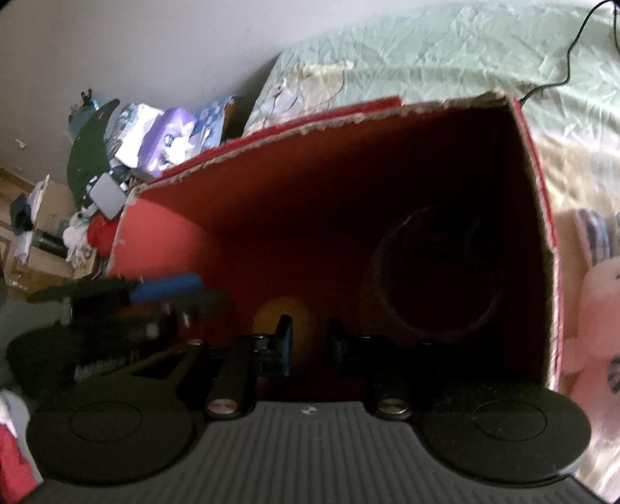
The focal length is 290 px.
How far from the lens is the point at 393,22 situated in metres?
0.340

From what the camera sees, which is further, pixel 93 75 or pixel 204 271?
pixel 93 75

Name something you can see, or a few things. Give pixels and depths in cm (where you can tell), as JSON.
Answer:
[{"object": "dark round bowl", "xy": [430, 271]}, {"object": "orange wooden knob", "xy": [274, 313]}, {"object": "red cardboard box", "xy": [240, 217], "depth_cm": 26.2}]

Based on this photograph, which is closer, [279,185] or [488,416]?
[488,416]

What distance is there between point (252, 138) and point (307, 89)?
0.264 m

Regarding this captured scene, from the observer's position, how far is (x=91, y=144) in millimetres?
482

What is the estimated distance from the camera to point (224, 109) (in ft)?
1.636

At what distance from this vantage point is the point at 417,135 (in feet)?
0.412

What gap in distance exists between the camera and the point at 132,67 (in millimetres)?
514

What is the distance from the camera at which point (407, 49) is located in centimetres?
30.5

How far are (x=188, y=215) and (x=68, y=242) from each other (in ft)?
1.989

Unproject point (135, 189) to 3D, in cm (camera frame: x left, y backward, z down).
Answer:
(16.4, -23.3, -5.9)

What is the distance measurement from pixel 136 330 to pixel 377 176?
15.9 centimetres

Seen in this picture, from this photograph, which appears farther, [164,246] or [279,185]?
[164,246]

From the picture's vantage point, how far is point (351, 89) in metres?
0.325

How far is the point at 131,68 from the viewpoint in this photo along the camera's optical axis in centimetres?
51.8

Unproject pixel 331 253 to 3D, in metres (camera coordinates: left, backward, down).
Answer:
(-0.019, -0.254, 0.001)

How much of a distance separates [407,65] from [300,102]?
0.508 feet
